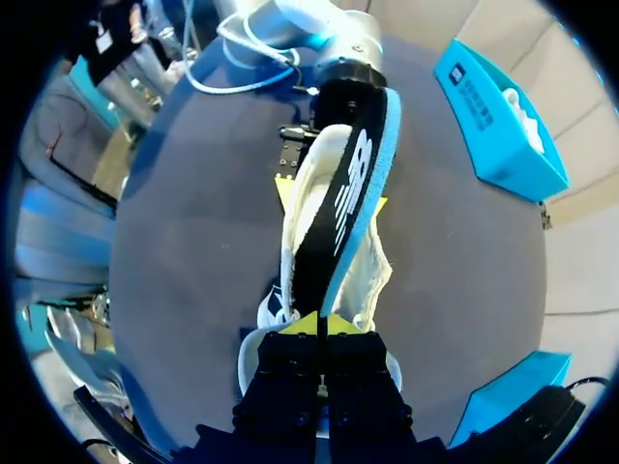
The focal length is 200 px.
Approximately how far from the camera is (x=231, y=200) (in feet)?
0.779

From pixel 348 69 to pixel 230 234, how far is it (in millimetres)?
222

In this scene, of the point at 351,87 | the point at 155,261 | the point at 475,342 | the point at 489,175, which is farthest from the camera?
the point at 489,175

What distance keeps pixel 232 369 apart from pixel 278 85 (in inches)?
17.73

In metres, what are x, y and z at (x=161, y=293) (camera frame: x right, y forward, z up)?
(-0.219, 0.202, -0.075)

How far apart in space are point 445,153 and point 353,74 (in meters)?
0.250

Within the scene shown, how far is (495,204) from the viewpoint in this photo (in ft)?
0.959

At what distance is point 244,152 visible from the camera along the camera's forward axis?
0.252 m

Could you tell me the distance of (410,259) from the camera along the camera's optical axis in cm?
24.9

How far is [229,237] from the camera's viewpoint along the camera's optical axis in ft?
0.750

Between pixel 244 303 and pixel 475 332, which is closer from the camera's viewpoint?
pixel 244 303

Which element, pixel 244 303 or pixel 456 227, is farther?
pixel 456 227

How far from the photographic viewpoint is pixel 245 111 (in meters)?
0.267

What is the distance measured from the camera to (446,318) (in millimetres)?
239

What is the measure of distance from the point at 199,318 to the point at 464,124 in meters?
0.575

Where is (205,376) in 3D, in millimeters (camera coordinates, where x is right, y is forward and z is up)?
(-156, 188, -183)

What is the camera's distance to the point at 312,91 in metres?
0.210
